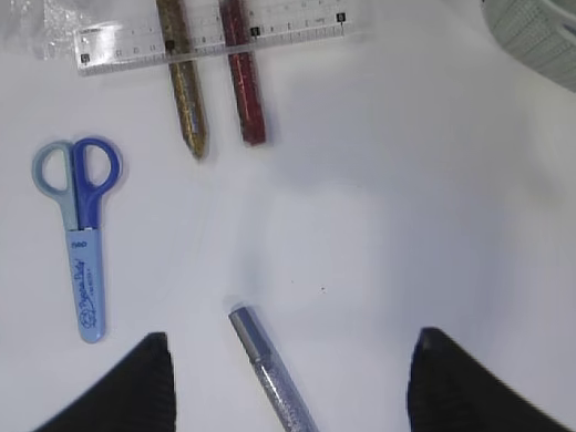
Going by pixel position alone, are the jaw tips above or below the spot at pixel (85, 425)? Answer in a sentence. In the picture, the jaw tips are above the spot at pixel (85, 425).
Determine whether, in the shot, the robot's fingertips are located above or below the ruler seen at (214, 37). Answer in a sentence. In the shot, the robot's fingertips are below the ruler seen at (214, 37).
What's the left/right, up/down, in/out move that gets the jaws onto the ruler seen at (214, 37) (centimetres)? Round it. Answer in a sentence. The TCP reaches the ruler seen at (214, 37) after a tool-frame translation of 4 cm to the left, 4 cm up and 24 cm forward.
